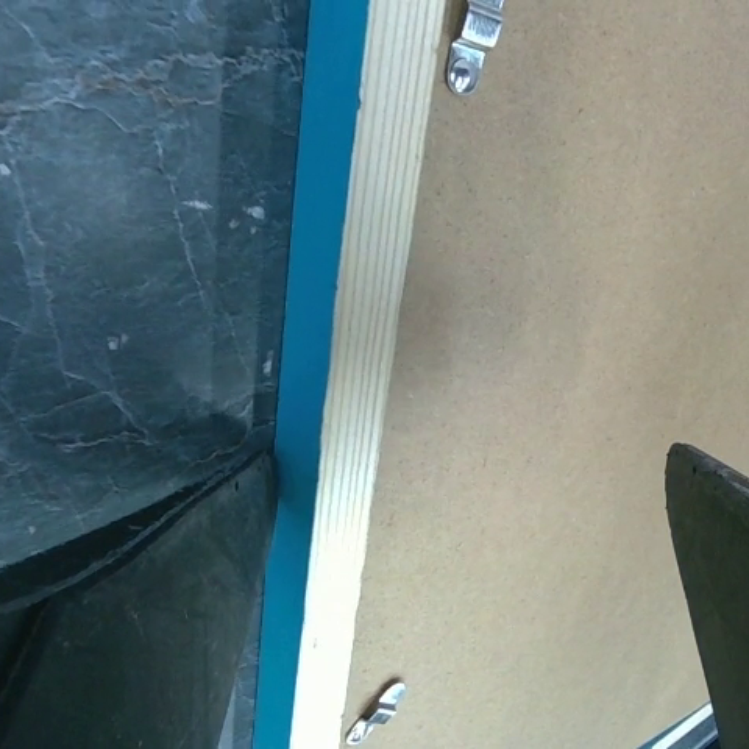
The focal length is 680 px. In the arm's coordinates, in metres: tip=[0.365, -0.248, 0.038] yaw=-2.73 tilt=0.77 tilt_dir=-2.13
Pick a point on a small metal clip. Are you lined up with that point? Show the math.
Small metal clip: pixel (481, 30)
Going straight down, the gripper lands at: (414, 423)
Gap right in the picture ~ 0.018 m
Gap up in the picture ~ 0.085 m
Picture right, in the arm's axes = (cos(yaw), sin(yaw)) = (cos(-2.73), sin(-2.73)) = (-0.916, -0.400)
Picture up, in the arm's axes = (-sin(yaw), cos(yaw)) = (0.400, -0.916)
Move = gap right * picture right + gap up * picture up = 0.018 * (-0.916, -0.400) + 0.085 * (0.400, -0.916) = (0.018, -0.085) m
Goal = tip + move = (0.365, -0.248) + (0.018, -0.085) = (0.383, -0.333) m
Length of the move = sqrt(0.018**2 + (-0.085)**2) = 0.087 m
Lined up (within 0.02 m)? 0.087 >= 0.02, so no
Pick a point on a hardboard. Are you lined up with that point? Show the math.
Hardboard: pixel (678, 219)
Going straight down, the gripper lands at: (414, 423)
Gap right in the picture ~ 0.093 m
Gap up in the picture ~ 0.035 m
Picture right, in the arm's axes = (cos(yaw), sin(yaw)) = (cos(-2.73), sin(-2.73)) = (-0.916, -0.400)
Picture up, in the arm's axes = (-sin(yaw), cos(yaw)) = (0.400, -0.916)
Move = gap right * picture right + gap up * picture up = 0.093 * (-0.916, -0.400) + 0.035 * (0.400, -0.916) = (-0.071, -0.069) m
Goal = tip + move = (0.365, -0.248) + (-0.071, -0.069) = (0.294, -0.317) m
Length of the move = sqrt((-0.071)**2 + (-0.069)**2) = 0.099 m
Lined up (within 0.02 m)? 0.099 >= 0.02, so no
